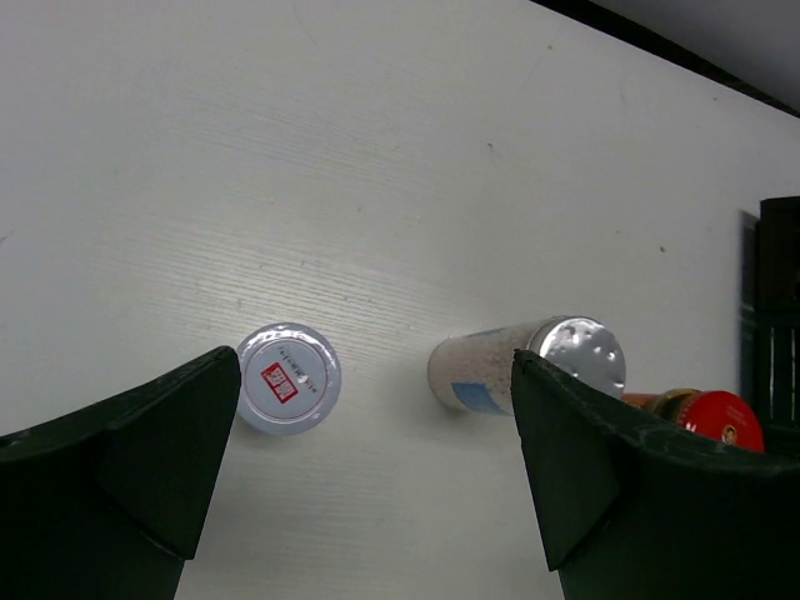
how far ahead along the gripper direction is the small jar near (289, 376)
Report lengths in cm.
5.7 cm

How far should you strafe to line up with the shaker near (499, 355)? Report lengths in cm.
Right by 7.0 cm

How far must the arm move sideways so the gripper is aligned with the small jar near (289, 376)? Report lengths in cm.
Left by 5.0 cm

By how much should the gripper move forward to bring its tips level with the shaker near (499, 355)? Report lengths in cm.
8.1 cm

